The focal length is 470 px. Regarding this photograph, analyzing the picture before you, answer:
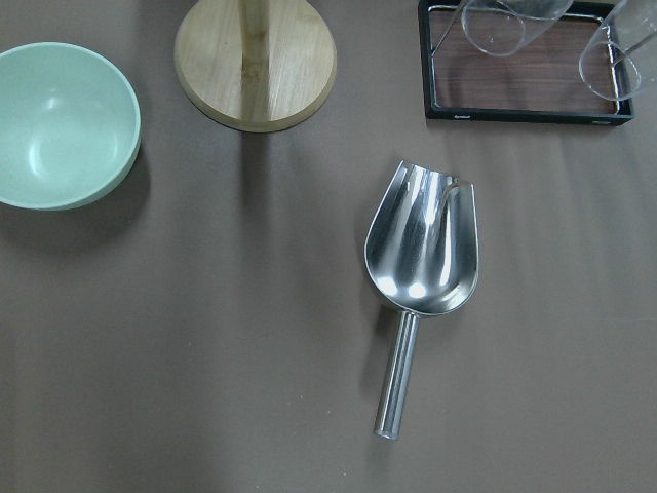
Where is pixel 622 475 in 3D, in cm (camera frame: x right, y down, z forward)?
(25.4, 19.9, 40.9)

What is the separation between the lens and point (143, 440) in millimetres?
367

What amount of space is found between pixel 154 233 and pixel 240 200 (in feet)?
0.255

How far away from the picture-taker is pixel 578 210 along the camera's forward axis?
0.458m

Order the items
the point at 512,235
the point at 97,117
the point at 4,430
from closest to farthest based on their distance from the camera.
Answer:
the point at 4,430 < the point at 97,117 < the point at 512,235

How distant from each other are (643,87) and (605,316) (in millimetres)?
215

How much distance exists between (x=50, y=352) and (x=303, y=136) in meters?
0.277

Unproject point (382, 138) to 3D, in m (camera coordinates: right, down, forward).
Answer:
(0.050, -0.101, 0.448)

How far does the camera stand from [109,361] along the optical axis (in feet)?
1.235

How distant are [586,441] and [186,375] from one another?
1.136ft

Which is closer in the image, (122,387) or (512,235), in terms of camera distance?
(122,387)

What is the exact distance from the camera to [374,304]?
413 mm

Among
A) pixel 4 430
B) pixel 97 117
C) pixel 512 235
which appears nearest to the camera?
pixel 4 430

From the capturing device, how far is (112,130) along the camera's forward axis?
402 mm

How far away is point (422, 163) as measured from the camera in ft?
1.469

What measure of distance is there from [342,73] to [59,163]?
0.265 meters

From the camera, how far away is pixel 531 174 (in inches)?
18.13

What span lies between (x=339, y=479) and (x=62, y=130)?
0.369 meters

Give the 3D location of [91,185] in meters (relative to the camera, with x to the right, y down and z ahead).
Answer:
(-0.197, -0.049, 0.393)

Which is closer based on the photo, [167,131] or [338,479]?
[338,479]

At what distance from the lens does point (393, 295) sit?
38.5cm

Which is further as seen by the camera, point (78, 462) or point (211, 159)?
point (211, 159)

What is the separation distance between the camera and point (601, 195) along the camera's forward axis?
0.465 meters
